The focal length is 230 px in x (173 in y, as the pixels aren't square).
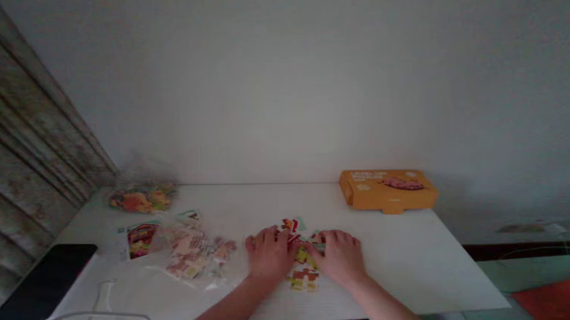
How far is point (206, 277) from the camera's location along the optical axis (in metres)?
0.369

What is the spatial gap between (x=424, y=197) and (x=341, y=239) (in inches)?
11.60

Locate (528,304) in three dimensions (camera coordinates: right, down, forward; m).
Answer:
(0.685, 0.529, 0.539)

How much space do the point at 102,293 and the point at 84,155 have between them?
0.407 metres

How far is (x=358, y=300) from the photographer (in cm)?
32.5

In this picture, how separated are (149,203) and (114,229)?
0.106 meters

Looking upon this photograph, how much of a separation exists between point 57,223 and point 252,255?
45.4 centimetres

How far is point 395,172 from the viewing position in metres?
0.686

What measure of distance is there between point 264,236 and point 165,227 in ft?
0.690

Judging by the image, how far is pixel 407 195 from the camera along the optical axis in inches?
23.06

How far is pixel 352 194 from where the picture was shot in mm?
580

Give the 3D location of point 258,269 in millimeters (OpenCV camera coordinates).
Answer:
(-46, 256, 367)

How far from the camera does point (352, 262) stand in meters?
0.390

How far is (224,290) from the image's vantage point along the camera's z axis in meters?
0.341

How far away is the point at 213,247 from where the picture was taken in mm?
446

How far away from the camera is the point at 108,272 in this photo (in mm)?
381

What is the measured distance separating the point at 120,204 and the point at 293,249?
451 mm

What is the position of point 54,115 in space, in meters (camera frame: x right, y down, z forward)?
(-0.434, -0.106, 0.482)
